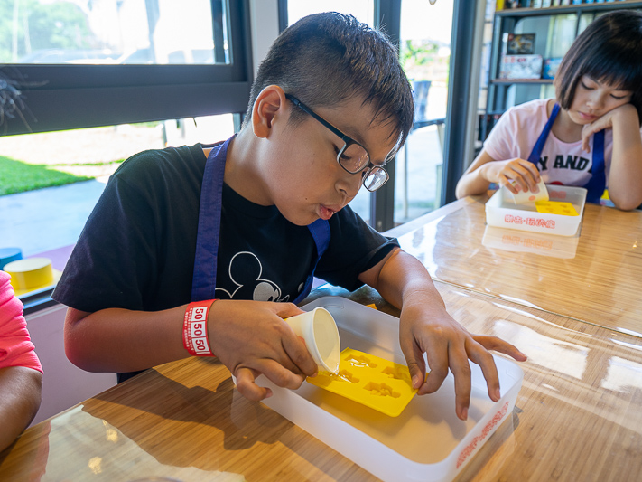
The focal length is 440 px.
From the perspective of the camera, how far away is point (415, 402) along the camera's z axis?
1.71 feet

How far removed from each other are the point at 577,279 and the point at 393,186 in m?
1.85

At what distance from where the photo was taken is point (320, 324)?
0.55 meters

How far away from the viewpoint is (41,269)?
1377 mm

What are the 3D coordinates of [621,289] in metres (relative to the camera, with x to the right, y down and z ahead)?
(0.59, 0.10, 0.86)

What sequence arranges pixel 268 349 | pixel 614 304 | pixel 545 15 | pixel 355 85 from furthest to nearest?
pixel 545 15 > pixel 614 304 > pixel 355 85 > pixel 268 349

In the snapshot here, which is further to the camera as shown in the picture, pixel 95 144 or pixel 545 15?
pixel 545 15

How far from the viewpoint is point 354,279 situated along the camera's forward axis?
2.86 feet

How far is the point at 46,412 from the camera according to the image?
1276 millimetres

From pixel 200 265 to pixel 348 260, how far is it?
0.30 meters

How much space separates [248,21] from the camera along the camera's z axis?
1.58 m

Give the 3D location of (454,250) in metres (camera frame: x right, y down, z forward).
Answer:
(0.32, 0.02, 1.08)

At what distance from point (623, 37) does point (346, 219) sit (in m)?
1.09

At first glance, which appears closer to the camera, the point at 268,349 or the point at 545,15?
the point at 268,349

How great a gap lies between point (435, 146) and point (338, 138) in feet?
13.8

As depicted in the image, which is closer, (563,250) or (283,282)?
(283,282)

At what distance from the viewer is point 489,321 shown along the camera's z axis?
0.75 metres

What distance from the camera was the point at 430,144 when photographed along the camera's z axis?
4.75m

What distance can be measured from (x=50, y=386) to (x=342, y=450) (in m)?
1.17

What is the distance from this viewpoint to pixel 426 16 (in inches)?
111

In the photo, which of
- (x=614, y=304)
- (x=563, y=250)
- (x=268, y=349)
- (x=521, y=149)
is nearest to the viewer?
(x=268, y=349)

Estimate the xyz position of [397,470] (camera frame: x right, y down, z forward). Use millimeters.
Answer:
(73, 218, 422)

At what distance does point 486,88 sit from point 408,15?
997 millimetres
